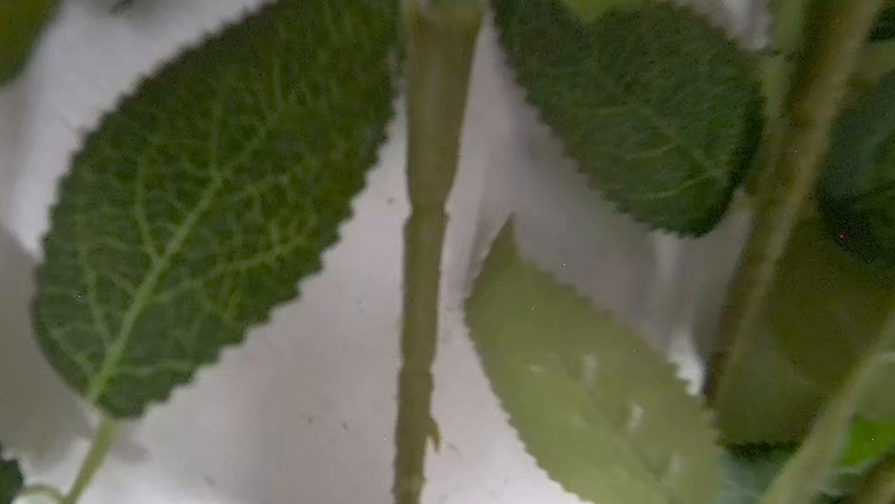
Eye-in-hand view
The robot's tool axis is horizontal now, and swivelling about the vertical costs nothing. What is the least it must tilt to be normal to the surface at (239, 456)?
90 deg

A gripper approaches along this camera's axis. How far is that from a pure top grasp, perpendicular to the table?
26 deg

